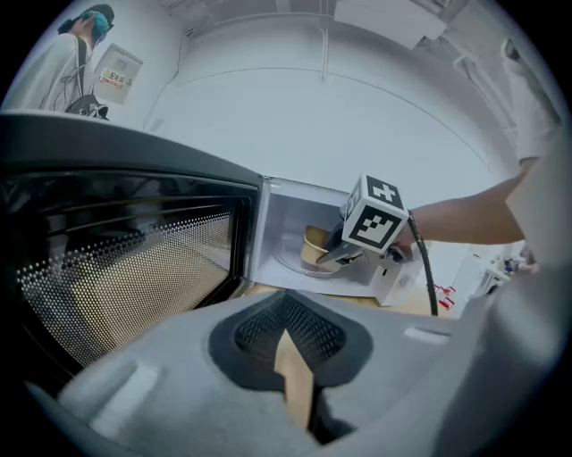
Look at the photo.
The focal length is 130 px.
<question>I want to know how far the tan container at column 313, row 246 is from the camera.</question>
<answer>11.3 in</answer>
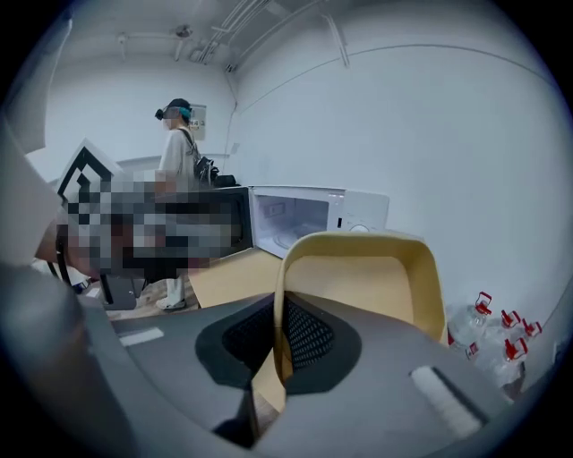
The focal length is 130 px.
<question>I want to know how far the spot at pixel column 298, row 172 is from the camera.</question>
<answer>50.0 in</answer>
